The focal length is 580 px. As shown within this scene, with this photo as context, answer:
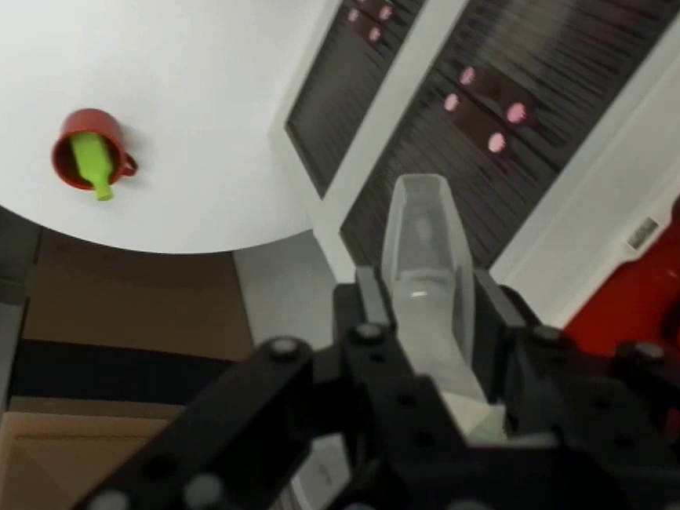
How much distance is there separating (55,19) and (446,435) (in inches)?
30.43

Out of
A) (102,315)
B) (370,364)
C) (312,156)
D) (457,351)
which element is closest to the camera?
(370,364)

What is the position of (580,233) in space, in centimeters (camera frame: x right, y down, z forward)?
(14.8, -1.3, 36.2)

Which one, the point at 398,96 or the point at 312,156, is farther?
the point at 312,156

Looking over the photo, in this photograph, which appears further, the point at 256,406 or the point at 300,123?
the point at 300,123

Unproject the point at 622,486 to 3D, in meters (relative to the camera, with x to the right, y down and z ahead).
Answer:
(0.038, 0.031, 0.080)

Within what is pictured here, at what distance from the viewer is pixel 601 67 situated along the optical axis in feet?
1.244

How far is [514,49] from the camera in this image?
0.459m

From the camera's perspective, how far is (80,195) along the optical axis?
0.843 m

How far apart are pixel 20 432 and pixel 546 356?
1102 millimetres

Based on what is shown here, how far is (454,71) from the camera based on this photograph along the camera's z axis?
518 mm

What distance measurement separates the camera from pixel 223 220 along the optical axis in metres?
0.942

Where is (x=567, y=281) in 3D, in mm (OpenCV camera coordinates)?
(141, 16, 363)

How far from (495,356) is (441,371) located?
21 millimetres

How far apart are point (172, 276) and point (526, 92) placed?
50.50 inches

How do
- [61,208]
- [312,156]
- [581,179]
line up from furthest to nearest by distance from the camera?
1. [61,208]
2. [312,156]
3. [581,179]

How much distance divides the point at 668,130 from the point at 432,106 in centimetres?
24.4

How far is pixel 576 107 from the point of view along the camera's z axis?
1.279ft

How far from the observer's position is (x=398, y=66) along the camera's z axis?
0.604 m

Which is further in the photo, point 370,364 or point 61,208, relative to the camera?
point 61,208

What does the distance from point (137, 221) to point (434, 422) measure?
2.866 ft

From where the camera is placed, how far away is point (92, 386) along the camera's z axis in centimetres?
112.7

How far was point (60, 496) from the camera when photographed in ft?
3.444
